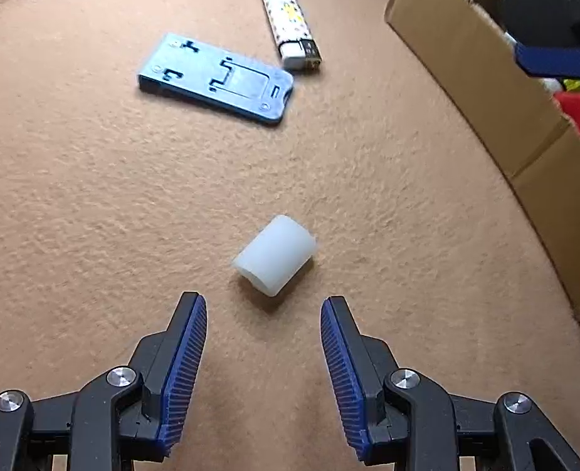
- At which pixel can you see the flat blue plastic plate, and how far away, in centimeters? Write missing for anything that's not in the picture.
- (217,79), 18.4 cm
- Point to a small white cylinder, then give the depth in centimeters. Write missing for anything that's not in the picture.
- (276,254), 14.9 cm
